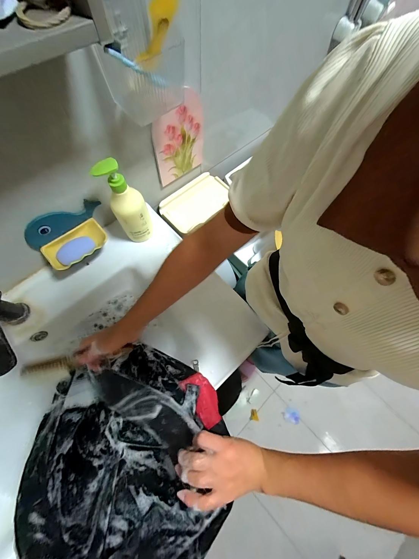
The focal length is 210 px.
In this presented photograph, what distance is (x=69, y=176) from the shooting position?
1.325 feet

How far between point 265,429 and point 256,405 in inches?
4.50

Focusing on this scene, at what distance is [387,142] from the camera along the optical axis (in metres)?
0.16

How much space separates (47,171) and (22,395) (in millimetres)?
468

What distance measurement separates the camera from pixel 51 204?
419 millimetres

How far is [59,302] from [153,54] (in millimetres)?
500

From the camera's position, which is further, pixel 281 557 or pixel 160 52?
pixel 281 557

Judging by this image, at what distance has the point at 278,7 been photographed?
0.54 meters

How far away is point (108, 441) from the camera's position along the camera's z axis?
15.57 inches

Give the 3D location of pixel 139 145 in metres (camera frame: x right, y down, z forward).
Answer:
(-0.153, -0.296, 0.474)

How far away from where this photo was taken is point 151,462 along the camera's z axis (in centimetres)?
37.6

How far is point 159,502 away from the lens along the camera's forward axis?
0.36 metres

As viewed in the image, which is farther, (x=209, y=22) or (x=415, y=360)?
(x=209, y=22)

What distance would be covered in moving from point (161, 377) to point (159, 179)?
48.7 cm

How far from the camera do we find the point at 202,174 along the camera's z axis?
67.8cm

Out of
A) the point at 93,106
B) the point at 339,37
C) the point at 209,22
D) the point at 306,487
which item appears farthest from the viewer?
the point at 339,37

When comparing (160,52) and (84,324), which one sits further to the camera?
(84,324)

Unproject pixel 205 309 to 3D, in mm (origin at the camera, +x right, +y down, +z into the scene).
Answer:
(-11, 73, 526)

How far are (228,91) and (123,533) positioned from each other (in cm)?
102.3

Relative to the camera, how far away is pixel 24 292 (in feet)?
1.60

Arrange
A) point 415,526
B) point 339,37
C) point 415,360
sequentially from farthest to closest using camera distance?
point 339,37
point 415,526
point 415,360

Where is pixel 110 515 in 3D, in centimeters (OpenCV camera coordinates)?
(-16.2, 38.4, 35.0)

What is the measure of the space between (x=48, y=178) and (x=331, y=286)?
0.48m
